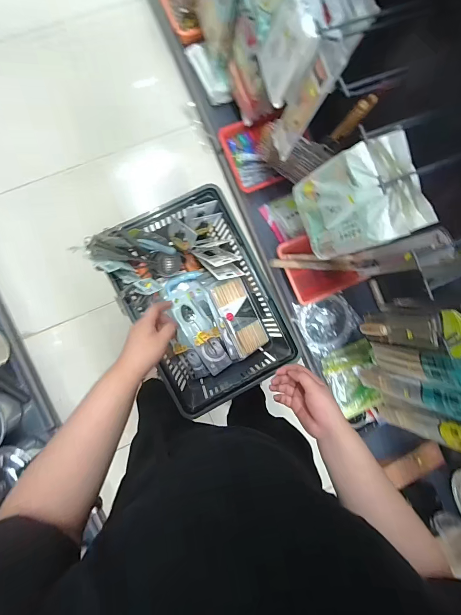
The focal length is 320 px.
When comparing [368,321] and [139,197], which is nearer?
[368,321]

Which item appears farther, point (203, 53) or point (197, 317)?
point (203, 53)

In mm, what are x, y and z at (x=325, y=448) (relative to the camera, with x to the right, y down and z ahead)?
(147, 219, 494)

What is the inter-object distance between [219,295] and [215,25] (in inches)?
34.22

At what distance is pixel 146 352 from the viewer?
0.50 metres

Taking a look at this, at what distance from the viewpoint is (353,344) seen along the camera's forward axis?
53.39 inches

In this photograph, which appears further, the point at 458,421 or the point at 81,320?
the point at 81,320

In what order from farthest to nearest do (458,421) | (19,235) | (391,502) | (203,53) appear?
(19,235)
(203,53)
(458,421)
(391,502)

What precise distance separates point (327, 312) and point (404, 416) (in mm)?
482

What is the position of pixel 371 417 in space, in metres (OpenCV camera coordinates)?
(0.570, 0.445, 1.285)

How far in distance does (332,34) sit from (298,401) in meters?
0.70

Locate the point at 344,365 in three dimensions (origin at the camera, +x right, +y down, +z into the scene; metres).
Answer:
(0.459, 0.234, 1.276)

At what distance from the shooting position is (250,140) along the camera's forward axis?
4.050 ft

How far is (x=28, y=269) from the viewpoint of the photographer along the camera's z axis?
1.43 m

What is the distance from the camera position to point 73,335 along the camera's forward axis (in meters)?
1.52

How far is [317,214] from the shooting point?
87.2cm

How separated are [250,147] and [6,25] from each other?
1.12 m

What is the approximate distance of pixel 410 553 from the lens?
1.370 feet

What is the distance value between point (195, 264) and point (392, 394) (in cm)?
70.4

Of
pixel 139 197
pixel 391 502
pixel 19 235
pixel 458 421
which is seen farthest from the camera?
pixel 139 197

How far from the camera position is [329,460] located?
1.602 feet

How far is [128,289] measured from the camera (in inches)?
27.60

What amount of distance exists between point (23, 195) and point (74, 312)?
1.801ft
